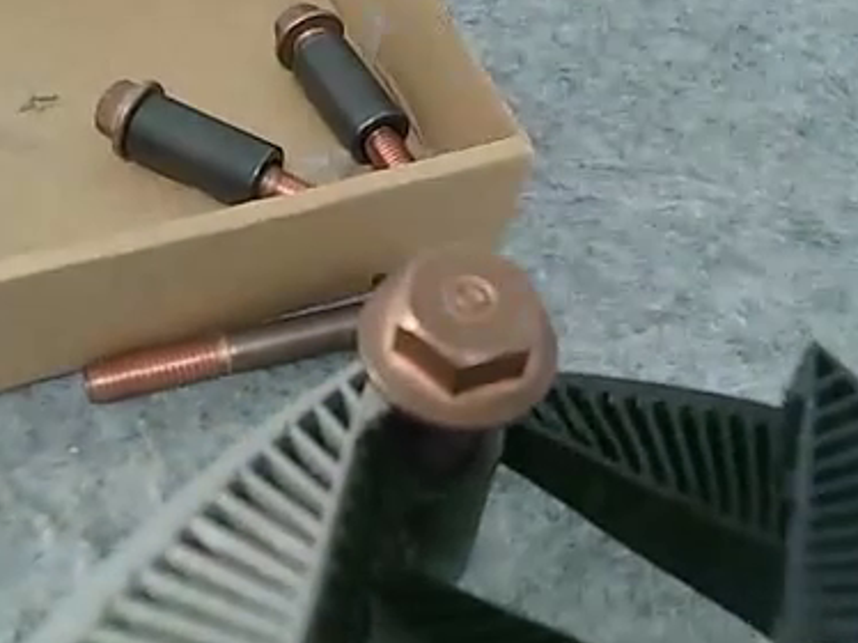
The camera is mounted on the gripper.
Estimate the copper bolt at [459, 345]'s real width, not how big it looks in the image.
0.8 inches
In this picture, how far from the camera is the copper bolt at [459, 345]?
4.3 inches
